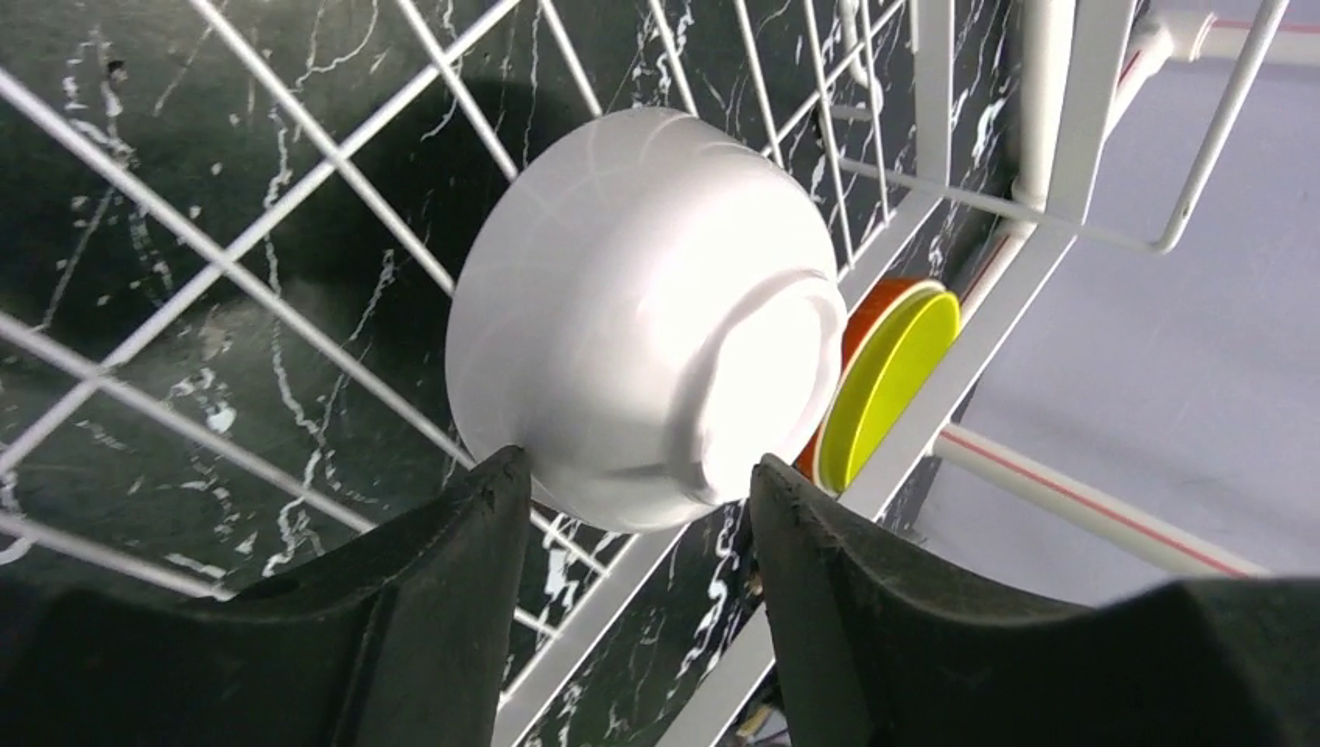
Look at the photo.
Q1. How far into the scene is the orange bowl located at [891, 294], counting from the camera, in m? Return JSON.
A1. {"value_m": 0.301}

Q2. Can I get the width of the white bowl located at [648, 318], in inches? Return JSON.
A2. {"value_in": 3.5}

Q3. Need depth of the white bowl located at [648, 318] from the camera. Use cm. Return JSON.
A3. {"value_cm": 12.8}

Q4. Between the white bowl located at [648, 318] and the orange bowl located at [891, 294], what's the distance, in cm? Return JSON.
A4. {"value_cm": 20.6}

